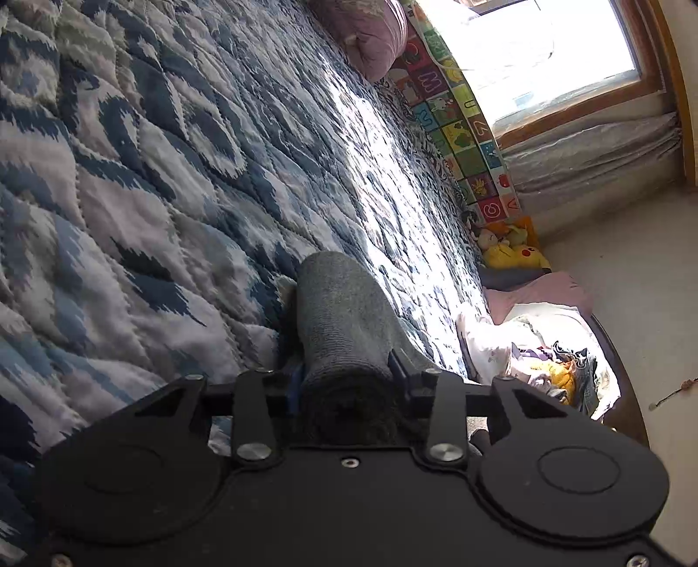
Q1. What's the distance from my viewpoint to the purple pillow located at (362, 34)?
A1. The range from the camera to the purple pillow located at (362, 34) is 0.898 m.

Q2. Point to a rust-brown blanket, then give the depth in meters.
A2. I can't tell, because I don't see any rust-brown blanket.

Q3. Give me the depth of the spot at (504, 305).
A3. The camera depth at the spot at (504, 305) is 1.442 m.

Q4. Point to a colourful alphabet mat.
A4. (453, 108)

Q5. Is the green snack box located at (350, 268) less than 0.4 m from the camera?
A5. The camera can't see the green snack box from here.

